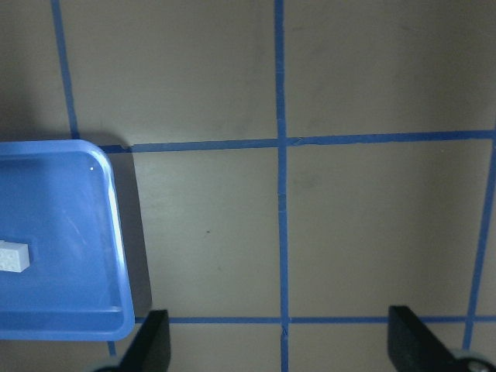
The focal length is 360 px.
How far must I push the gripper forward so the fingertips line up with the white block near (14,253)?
28.8cm.
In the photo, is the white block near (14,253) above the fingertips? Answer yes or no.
Yes.
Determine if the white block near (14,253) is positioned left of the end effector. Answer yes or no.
Yes.
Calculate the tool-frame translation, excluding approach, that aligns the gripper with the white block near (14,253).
Left by 31.1cm; down by 6.0cm.
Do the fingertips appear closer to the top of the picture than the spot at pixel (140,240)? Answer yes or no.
No.
